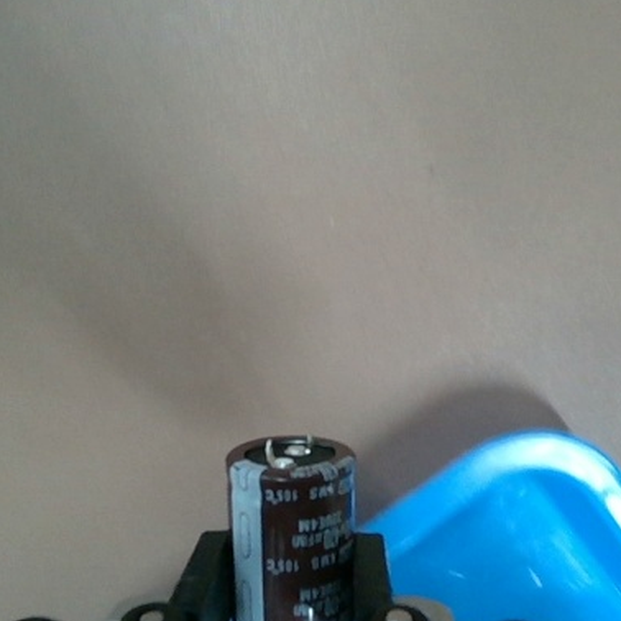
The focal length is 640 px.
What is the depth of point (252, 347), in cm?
23.7
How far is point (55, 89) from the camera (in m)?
0.218
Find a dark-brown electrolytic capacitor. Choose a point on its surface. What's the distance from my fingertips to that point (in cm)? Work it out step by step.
Where the fingertips would meet: pixel (290, 592), depth ≈ 16.4 cm
Dark-brown electrolytic capacitor: pixel (293, 541), depth ≈ 13.7 cm
Forward = object depth − fingertip depth = 13.7 − 16.4 = -2.7 cm
Right of the fingertips ≈ 0.2 cm
Down from the fingertips ≈ -2.2 cm
Straight-line distance = √(forward² + right² + down²) = √((-2.7)² + 0.2² + (-2.2)²) = 3.5 cm
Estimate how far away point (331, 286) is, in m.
0.232
